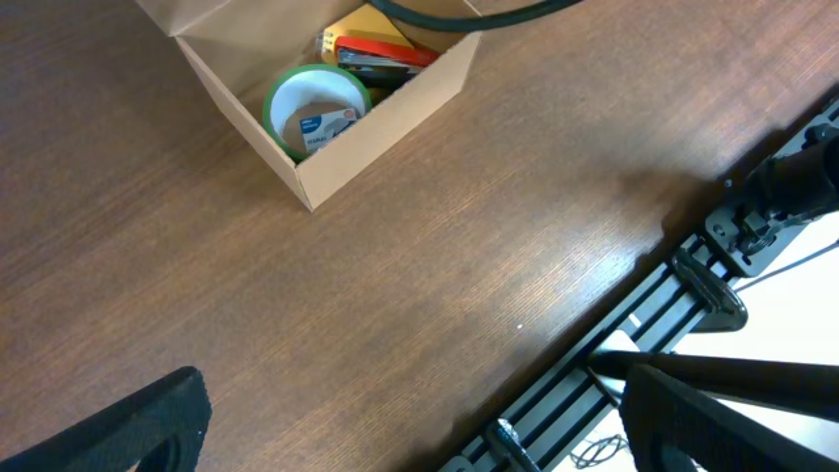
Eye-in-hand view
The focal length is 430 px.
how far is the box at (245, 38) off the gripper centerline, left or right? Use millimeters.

left: 144 millimeters

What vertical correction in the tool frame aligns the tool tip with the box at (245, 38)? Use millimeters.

up: 66 millimeters

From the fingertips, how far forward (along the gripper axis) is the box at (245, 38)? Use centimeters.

31.3 centimeters

